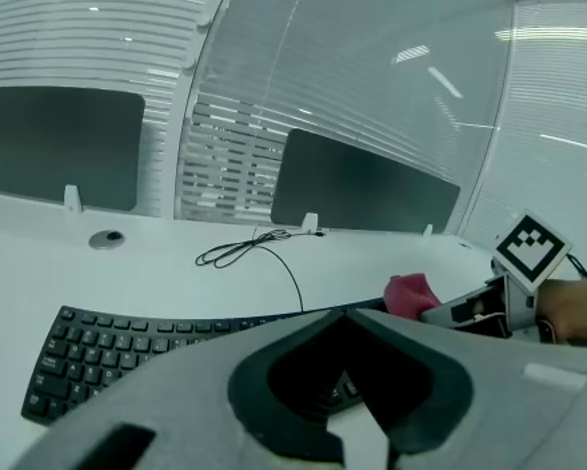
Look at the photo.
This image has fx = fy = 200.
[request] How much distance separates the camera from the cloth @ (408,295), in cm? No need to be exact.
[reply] 25
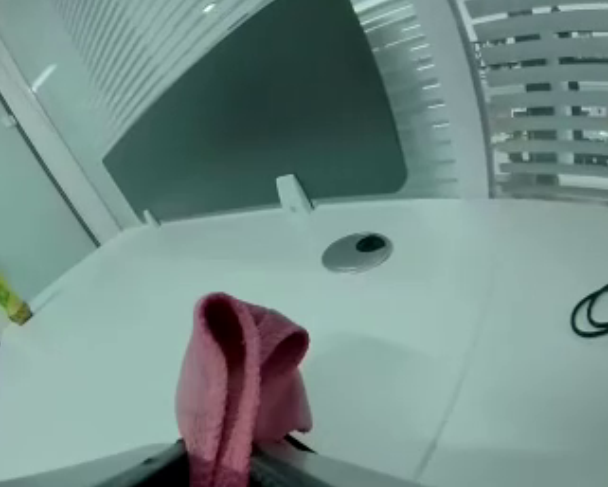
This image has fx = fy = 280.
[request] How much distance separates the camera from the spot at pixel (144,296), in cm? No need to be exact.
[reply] 37
